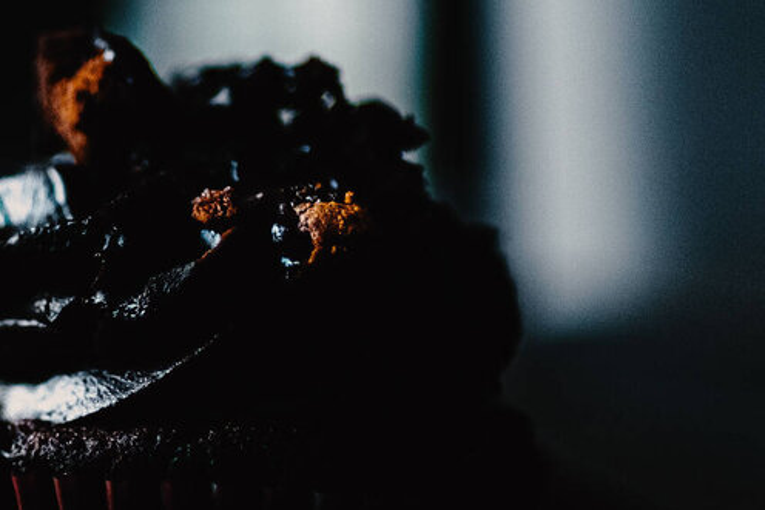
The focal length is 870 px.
how far between the orange crumb topping @ (74, 102) and the cake crumb @ (330, 224)
=> 0.034m.
depth of the orange crumb topping @ (74, 102)
=> 0.099m.
